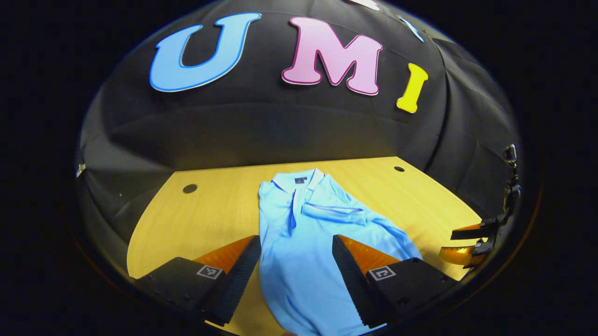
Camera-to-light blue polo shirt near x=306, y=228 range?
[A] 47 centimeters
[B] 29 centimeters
B

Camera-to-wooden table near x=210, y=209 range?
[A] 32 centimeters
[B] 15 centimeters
A

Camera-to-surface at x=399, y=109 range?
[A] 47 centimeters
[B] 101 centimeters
A

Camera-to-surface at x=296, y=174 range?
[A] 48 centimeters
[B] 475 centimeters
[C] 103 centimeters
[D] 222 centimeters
A

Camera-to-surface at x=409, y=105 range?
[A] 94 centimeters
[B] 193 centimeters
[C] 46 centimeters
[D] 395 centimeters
C

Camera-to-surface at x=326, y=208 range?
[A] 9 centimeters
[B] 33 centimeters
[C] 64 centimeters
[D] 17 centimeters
B

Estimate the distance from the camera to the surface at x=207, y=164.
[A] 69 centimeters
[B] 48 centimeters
B

